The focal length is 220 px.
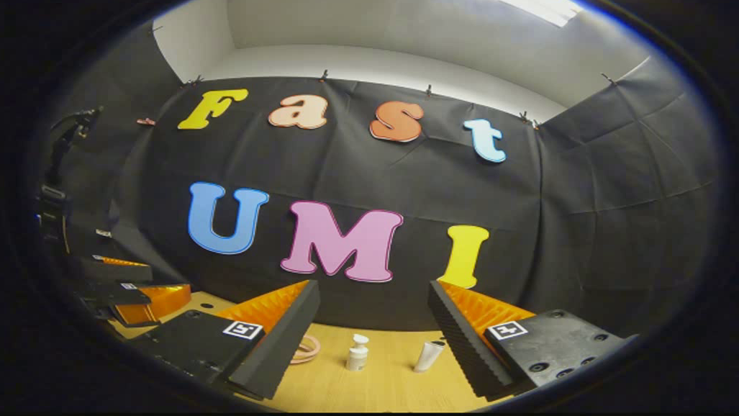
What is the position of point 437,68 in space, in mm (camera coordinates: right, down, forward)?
(550, -1295, 1333)

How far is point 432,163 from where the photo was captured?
768 millimetres

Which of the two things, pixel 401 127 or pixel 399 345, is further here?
pixel 401 127

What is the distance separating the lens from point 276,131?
0.745 m

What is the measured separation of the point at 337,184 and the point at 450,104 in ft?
2.245

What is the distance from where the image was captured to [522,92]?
1349 mm

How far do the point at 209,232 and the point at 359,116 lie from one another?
794 millimetres

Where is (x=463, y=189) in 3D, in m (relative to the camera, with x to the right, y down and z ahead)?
(0.348, -0.078, 0.757)

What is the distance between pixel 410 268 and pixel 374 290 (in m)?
0.148

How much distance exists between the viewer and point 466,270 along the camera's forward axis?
0.715 meters

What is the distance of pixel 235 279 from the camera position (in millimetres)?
661

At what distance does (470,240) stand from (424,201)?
24.3cm

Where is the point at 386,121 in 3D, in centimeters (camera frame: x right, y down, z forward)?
(6.5, -39.3, 80.5)

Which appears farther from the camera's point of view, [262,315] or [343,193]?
[343,193]

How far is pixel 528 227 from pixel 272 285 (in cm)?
106.2

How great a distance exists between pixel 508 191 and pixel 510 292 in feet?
1.642

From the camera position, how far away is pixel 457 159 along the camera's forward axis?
0.776m

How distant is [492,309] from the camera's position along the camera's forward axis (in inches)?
3.49

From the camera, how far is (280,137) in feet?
2.434

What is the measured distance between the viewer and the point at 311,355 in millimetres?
415

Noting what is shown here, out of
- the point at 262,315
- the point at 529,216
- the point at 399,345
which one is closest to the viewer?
the point at 262,315

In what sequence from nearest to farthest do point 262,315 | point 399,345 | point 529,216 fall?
point 262,315 < point 399,345 < point 529,216

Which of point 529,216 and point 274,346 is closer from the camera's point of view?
point 274,346
